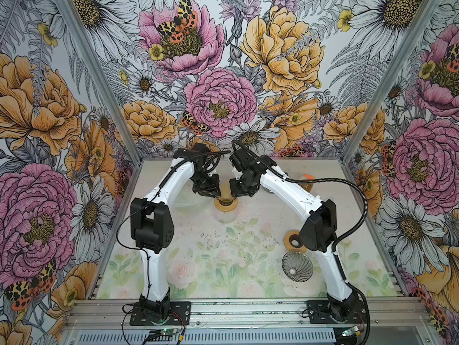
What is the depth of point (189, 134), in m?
1.165
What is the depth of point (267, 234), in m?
0.951
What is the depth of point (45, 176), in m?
0.661
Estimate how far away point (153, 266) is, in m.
0.587
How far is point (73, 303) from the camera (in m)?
0.769
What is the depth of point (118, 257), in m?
0.881
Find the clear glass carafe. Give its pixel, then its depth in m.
(225, 217), 1.005 m
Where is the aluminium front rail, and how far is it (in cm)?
(411, 312), 76.5 cm
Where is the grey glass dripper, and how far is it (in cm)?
(297, 265), 82.9 cm
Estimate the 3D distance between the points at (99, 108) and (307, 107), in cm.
93.4
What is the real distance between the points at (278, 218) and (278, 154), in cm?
43.6
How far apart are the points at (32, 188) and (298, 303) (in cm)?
92.1
